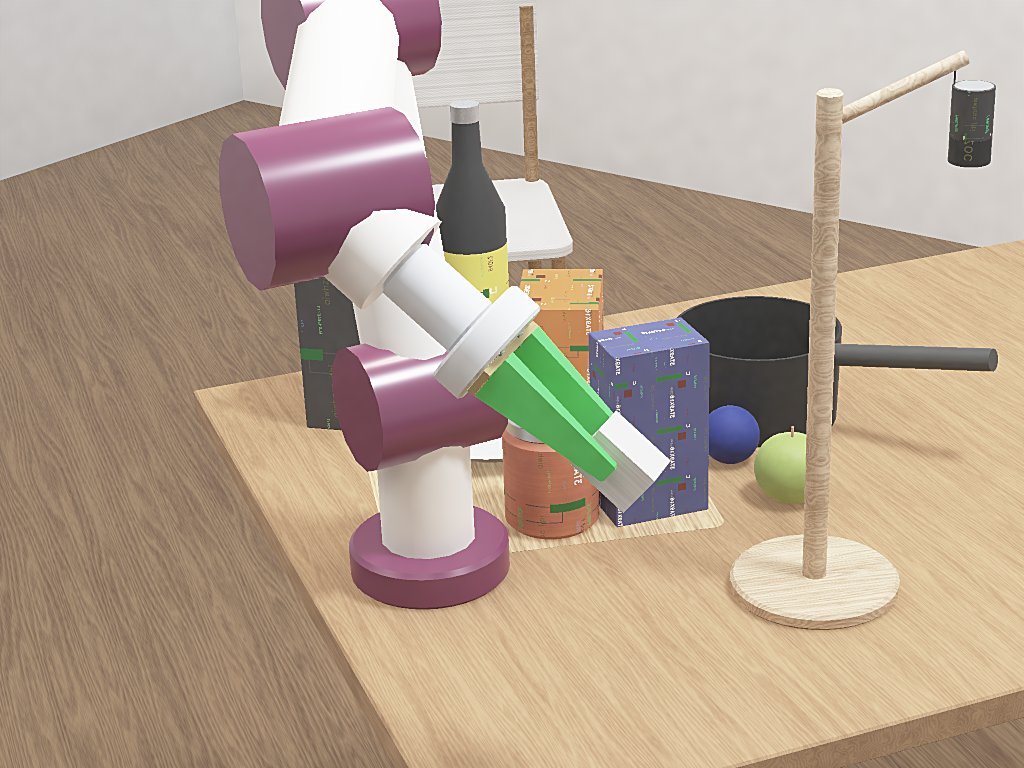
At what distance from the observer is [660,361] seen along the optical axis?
1680mm

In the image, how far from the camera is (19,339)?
4418 millimetres

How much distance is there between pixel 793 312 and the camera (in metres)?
1.975

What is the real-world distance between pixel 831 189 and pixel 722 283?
3.125 metres

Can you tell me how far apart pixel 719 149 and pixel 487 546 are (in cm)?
362.5

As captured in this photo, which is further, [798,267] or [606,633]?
[798,267]

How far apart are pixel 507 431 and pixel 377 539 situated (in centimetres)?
15.5

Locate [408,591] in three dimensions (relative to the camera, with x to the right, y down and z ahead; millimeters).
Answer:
(-88, 176, 1604)

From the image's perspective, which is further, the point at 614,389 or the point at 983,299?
the point at 983,299

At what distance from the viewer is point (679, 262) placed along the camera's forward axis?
4.720 m

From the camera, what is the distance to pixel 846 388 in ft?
6.539

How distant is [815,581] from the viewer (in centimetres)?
160.6

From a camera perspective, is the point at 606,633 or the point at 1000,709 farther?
the point at 606,633

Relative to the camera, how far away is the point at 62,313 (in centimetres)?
455.9

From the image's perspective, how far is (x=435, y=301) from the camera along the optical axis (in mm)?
1279

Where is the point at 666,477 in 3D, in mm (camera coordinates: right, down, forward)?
(141, 85, 1729)

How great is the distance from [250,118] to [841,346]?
442.3 centimetres
